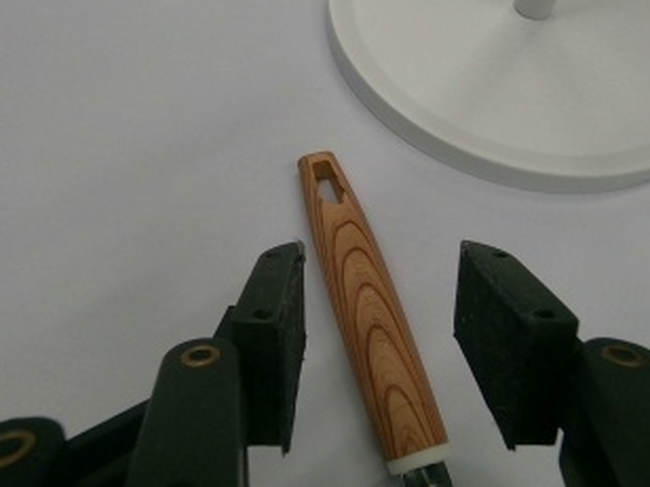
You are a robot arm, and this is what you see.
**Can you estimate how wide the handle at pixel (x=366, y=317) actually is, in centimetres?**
2.1 centimetres

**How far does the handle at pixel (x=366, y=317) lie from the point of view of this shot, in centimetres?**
15.0 centimetres

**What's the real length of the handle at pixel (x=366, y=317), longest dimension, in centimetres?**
11.8 centimetres

